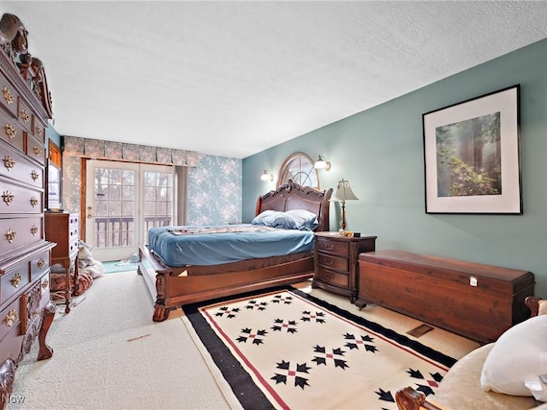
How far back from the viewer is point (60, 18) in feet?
5.84

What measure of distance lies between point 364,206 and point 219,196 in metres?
3.78

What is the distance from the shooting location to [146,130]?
4.25 meters

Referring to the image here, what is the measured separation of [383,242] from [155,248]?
2858mm

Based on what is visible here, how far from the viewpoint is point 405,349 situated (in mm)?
1860

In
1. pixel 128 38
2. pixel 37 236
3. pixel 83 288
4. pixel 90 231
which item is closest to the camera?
pixel 37 236

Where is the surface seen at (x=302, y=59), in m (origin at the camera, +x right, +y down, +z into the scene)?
(0.25, -1.26, 2.24)

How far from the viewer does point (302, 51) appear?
84.0 inches

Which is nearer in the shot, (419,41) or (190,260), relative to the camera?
(419,41)

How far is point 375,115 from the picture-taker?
3.27 metres

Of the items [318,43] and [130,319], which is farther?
[130,319]

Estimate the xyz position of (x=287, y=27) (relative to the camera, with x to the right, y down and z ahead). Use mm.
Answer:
(104, -1272, 1856)

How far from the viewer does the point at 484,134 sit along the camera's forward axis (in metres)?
2.27

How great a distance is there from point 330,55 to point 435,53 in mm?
875

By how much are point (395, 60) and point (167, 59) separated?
1972mm

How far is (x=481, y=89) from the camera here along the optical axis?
232 centimetres

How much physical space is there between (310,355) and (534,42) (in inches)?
116

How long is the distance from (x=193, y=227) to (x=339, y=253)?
7.77ft

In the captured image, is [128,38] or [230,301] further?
[230,301]

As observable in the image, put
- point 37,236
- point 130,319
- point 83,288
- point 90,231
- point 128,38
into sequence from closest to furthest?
1. point 37,236
2. point 128,38
3. point 130,319
4. point 83,288
5. point 90,231

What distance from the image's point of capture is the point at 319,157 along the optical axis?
405cm

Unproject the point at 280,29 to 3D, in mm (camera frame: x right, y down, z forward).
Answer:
(50, -1269, 1874)

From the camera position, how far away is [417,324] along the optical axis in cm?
228
